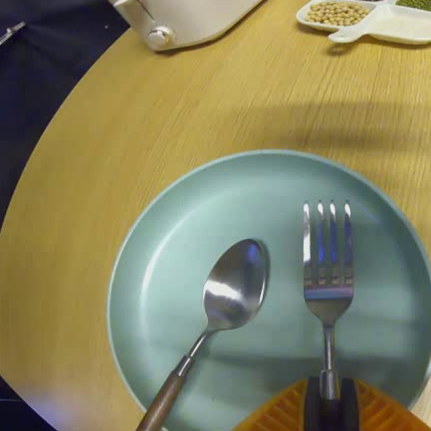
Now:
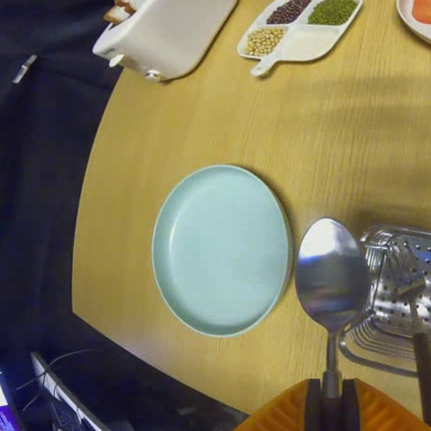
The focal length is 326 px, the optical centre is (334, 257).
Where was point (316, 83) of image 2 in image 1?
[423, 71]
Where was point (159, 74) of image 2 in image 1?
[170, 34]
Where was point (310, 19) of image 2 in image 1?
[401, 4]
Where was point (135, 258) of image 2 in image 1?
[72, 308]
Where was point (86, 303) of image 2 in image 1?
[3, 357]
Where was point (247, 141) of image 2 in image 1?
[311, 130]
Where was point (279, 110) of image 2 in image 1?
[369, 94]
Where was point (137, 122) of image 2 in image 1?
[114, 101]
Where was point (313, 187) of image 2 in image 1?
out of view
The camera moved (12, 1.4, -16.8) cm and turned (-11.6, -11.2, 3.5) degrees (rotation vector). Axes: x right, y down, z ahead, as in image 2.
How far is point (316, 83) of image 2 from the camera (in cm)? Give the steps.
Match in image 1: (423, 71)
Lens distortion: too large to triangulate
Depth by eye ≈ 33.0 cm
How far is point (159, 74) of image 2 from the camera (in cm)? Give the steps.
Match in image 1: (170, 34)
Lens distortion: too large to triangulate
Depth by eye ≈ 38.0 cm
